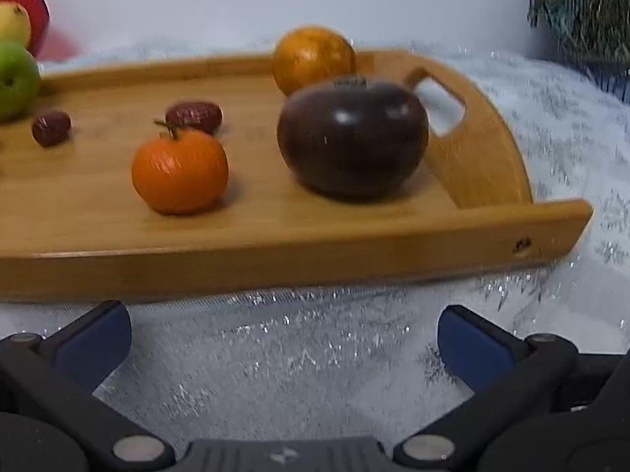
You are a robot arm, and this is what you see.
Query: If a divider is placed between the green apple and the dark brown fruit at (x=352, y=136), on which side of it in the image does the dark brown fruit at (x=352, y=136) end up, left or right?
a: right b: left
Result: a
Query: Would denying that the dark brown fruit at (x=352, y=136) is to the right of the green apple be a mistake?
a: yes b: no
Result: a
